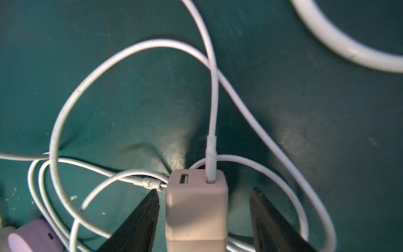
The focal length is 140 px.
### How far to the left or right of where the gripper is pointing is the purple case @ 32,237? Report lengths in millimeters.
left by 206

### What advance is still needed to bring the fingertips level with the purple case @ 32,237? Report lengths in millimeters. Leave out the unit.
28

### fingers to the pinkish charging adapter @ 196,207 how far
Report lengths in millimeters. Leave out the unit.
13

